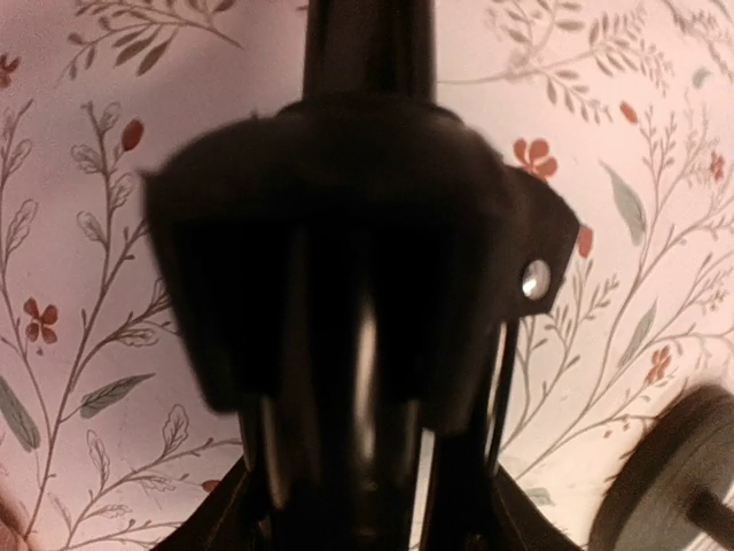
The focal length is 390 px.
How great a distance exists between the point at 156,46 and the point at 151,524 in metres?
0.14

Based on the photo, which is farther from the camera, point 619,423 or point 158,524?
point 619,423

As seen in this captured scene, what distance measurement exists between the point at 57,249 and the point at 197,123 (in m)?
0.05

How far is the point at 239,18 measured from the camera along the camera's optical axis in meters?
0.08

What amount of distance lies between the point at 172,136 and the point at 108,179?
20 millimetres

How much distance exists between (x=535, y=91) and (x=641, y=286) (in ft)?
0.25

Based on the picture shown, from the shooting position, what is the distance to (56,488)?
8.8 centimetres

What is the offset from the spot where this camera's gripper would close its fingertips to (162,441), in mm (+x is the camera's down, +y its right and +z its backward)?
(-4, -57, 1)

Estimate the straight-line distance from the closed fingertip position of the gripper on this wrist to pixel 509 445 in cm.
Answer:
4.9

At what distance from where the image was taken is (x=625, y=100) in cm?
10.3

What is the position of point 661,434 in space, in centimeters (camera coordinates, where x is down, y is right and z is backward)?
(6.8, 12.3, -12.0)

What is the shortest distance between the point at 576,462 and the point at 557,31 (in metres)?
0.15

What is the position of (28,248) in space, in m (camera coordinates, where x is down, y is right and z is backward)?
(-0.006, -0.092, -0.080)

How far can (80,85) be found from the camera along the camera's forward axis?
77 millimetres

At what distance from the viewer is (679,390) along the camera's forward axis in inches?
4.89

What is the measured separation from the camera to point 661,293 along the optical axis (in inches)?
4.51

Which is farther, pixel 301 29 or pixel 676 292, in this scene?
pixel 676 292

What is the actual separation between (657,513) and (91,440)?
211 mm

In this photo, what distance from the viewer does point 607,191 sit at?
105mm

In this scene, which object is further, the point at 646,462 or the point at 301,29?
the point at 646,462

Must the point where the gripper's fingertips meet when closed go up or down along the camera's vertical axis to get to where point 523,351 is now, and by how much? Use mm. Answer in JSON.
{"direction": "up", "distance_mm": 28}

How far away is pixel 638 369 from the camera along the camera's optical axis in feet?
0.38

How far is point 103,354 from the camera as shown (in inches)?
3.43

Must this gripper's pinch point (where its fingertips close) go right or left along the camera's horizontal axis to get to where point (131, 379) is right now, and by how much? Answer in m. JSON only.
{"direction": "left", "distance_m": 0.062}

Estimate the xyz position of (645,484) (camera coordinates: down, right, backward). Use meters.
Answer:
(0.088, 0.115, -0.115)
